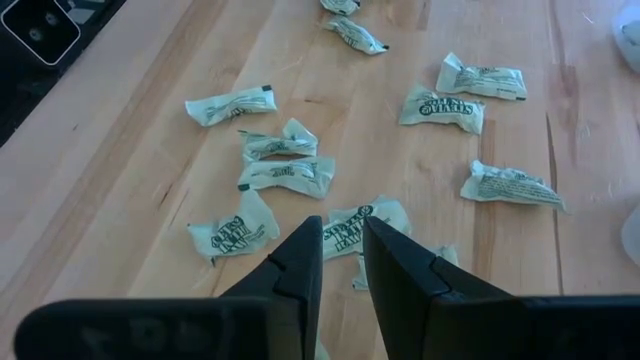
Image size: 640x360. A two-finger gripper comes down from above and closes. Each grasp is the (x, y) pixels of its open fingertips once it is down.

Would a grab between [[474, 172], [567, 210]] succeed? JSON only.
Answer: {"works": false, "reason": "slips"}

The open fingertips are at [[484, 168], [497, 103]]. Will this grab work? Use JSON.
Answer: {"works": false, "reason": "misses"}

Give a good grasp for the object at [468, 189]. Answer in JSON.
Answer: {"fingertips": [[511, 231], [521, 152]]}

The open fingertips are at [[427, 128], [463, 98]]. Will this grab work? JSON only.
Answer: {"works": false, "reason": "slips"}

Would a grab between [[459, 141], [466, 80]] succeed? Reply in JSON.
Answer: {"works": false, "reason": "slips"}

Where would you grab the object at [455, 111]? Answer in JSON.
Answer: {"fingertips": [[437, 137], [446, 90]]}

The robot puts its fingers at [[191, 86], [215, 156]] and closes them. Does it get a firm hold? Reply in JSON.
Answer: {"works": true}

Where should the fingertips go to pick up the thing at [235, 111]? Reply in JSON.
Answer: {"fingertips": [[205, 82], [225, 152]]}

